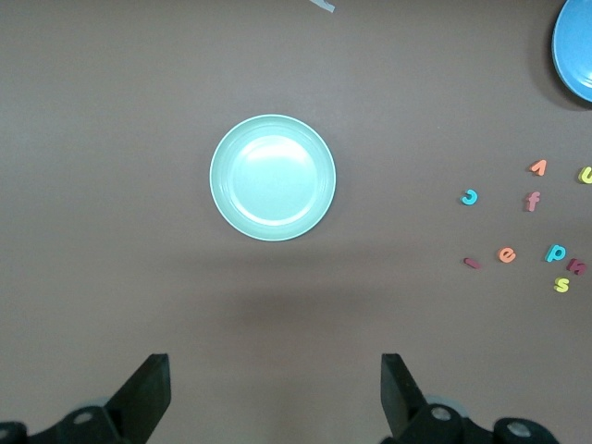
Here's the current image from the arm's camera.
Operator: Do you know how wide the green plate at x=272, y=170 is? Reply in plain English.
Robot: Measured across, the green plate at x=272, y=170 comes to 19.6cm.
Operator: How far into the scene is the green plate at x=272, y=170, counting from the camera? Reply in plain English.
Robot: From where the picture was taken, the green plate at x=272, y=170 is about 58.0cm away.
